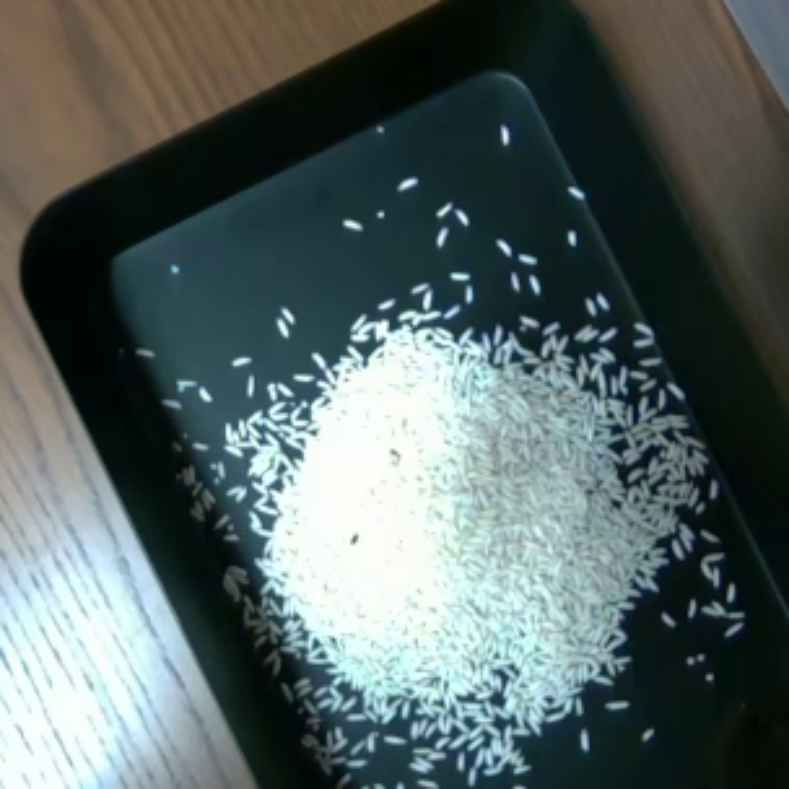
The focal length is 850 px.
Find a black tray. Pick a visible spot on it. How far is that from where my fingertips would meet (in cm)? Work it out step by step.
Where the fingertips would meet: at (300, 754), depth ~ 9.5 cm
Black tray: at (193, 242), depth ~ 28.7 cm
Ahead = object depth - fingertip depth = 28.7 - 9.5 = 19.2 cm
Right of the fingertips ~ -3.8 cm
Down from the fingertips ~ -10.6 cm
Total distance = sqrt(ahead**2 + right**2 + down**2) = sqrt(19.2**2 + (-3.8)**2 + (-10.6)**2) = 22.3 cm
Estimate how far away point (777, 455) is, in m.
0.260
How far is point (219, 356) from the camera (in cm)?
28.6
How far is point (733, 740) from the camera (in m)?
0.088
